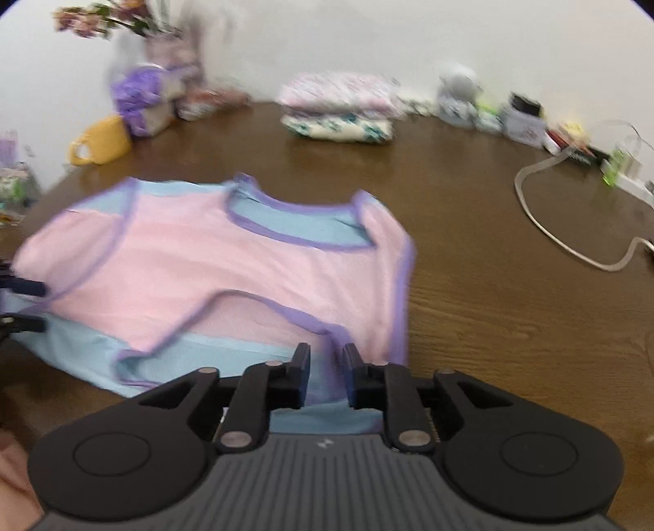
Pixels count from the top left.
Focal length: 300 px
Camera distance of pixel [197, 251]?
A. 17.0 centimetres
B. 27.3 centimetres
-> B
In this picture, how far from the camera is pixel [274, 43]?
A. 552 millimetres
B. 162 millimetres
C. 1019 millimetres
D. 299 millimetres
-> A
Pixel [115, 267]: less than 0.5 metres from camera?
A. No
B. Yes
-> B
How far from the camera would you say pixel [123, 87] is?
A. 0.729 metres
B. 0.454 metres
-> B
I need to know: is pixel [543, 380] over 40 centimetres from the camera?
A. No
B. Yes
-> A
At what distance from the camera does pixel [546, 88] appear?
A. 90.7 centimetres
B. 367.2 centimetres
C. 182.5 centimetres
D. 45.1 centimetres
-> D
